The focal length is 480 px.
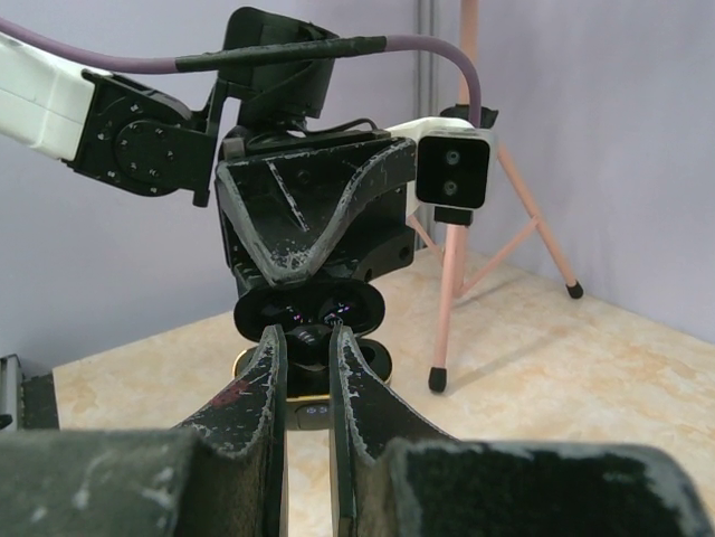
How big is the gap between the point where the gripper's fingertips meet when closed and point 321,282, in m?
0.029

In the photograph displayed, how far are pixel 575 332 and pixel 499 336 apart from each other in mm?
99

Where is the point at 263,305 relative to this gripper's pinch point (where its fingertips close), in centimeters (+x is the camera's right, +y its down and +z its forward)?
(-2.0, -0.8, 2.0)

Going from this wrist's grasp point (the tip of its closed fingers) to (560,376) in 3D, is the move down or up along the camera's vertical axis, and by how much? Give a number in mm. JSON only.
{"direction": "down", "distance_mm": 102}

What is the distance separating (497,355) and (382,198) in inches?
16.14

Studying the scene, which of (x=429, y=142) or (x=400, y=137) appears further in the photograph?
(x=429, y=142)

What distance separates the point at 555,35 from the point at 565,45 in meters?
0.022

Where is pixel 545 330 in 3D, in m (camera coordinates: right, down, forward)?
(0.248, 0.082, 0.654)

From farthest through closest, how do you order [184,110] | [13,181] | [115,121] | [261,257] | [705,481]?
[13,181]
[705,481]
[184,110]
[115,121]
[261,257]

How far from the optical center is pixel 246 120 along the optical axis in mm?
301

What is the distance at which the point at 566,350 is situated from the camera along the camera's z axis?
610mm

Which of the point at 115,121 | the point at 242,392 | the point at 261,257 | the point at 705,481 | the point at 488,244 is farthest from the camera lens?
the point at 488,244

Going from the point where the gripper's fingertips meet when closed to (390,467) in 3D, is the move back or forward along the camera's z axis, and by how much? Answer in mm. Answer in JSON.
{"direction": "back", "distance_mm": 115}

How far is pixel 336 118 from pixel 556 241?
0.402m

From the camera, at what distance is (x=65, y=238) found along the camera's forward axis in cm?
62.7

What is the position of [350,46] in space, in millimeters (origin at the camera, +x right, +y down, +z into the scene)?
(-4, -110, 241)

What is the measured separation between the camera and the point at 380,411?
0.279 feet

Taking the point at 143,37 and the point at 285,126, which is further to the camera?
the point at 143,37

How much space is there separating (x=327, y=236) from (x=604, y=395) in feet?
1.538

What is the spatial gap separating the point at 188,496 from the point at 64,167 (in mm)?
694

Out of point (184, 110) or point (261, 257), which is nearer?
point (261, 257)

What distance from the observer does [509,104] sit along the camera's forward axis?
769 millimetres

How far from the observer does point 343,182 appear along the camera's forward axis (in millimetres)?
231

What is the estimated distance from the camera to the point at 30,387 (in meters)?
0.593

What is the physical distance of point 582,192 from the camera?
70.9 cm

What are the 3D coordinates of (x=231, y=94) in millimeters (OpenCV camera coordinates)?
(-76, -105, 287)

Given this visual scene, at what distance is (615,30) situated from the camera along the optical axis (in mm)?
619
